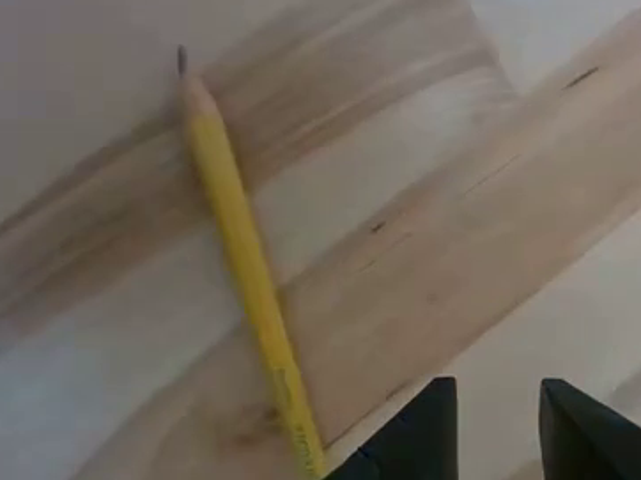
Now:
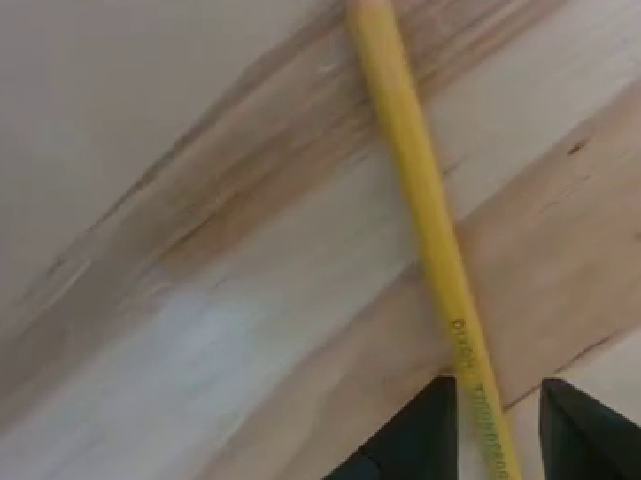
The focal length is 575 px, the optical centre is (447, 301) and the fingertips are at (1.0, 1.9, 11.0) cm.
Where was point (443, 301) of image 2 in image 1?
[266, 353]
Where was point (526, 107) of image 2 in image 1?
[335, 196]
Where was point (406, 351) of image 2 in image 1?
[237, 398]
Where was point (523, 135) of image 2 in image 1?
[333, 217]
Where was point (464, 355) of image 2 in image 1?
[286, 399]
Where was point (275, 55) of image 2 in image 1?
[116, 146]
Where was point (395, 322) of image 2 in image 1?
[227, 372]
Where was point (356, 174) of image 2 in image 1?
[190, 245]
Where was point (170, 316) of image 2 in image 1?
[6, 368]
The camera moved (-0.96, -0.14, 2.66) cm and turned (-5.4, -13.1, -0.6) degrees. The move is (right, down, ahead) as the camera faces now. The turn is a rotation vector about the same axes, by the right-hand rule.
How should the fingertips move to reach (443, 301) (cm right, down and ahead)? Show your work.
Same point in image 1: (266, 353)
Lens distortion: small
Without the rotation = (266, 353) rotated by (5.4, 13.1, 0.6) degrees = (403, 296)
Disparity in x = 403 - 443 = -40 px
Pixels from centre = 403 - 447 = -44 px
Depth = (focal length × move right - pixels from centre × move ahead) / disparity = (575 × (-0.96) - (-44) × 2.66) / (-40) = (-552 - (-117.04)) / (-40) = -434.96 / (-40) = 10.9 cm
Right of the camera = (x - centre x) × depth / focal length = (443 - 447) × 10.9 / 575 = -0.1 cm
Down from the camera = (y - centre y) × depth / focal length = (301 - 301) × 10.9 / 575 = 0.0 cm
Offset = (right, down, depth) - fingertips = (-0.1, 0.0, 10.9) - (1.0, 1.9, 11.0) = (-1.1, -1.9, -0.1) cm
If I closed now, would that point be between the fingertips? maybe
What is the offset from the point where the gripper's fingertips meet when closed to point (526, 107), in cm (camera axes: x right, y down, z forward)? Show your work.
Same point in image 1: (335, 196)
Lens distortion: small
Without the rotation = (335, 196) rotated by (5.4, 13.1, 0.6) degrees = (468, 141)
Disparity in x = 468 - 526 = -58 px
Pixels from centre = 468 - 447 = 21 px
Depth = (focal length × move right - pixels from centre × move ahead) / disparity = (575 × (-0.96) - 21 × 2.66) / (-58) = (-552 - 55.86) / (-58) = -607.86 / (-58) = 10.5 cm
Right of the camera = (x - centre x) × depth / focal length = (526 - 447) × 10.5 / 575 = 1.4 cm
Down from the camera = (y - centre y) × depth / focal length = (107 - 301) × 10.5 / 575 = -3.5 cm
Offset = (right, down, depth) - fingertips = (1.4, -3.5, 10.5) - (1.0, 1.9, 11.0) = (0.4, -5.4, -0.5) cm
If I closed now, would that point be between the fingertips? no
